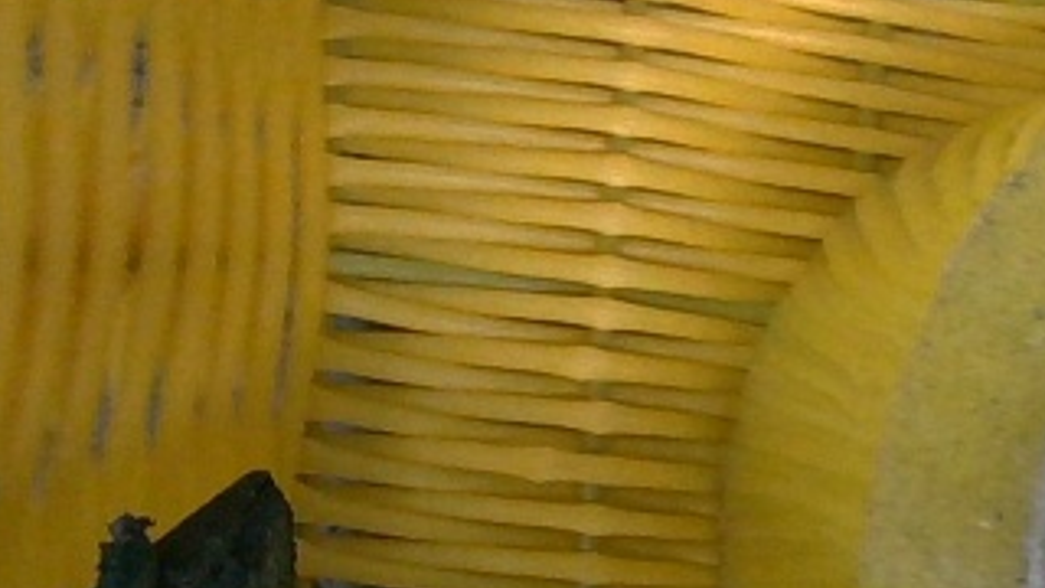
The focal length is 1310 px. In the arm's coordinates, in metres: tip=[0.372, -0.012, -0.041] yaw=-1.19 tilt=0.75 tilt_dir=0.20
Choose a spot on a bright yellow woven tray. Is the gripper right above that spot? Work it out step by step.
Bright yellow woven tray: pixel (364, 115)
Spot straight below the gripper: (785, 526)
Offset right in the image ≈ -0.042 m
Offset up in the image ≈ 0.046 m
Image right, in the arm's axes = (cos(yaw), sin(yaw)) = (cos(-1.19), sin(-1.19)) = (0.372, -0.928)
Image up, in the arm's axes = (-sin(yaw), cos(yaw)) = (0.928, 0.372)
Move = offset right × image right + offset up × image up = -0.042 × (0.372, -0.928) + 0.046 × (0.928, 0.372) = (0.027, 0.056) m
New position = tip + move = (0.372, -0.012) + (0.027, 0.056) = (0.399, 0.044) m
Length of the move = √(0.027² + 0.056²) = 0.062 m
Lined up (within 0.02 m)? 0.062 ≥ 0.02, so no
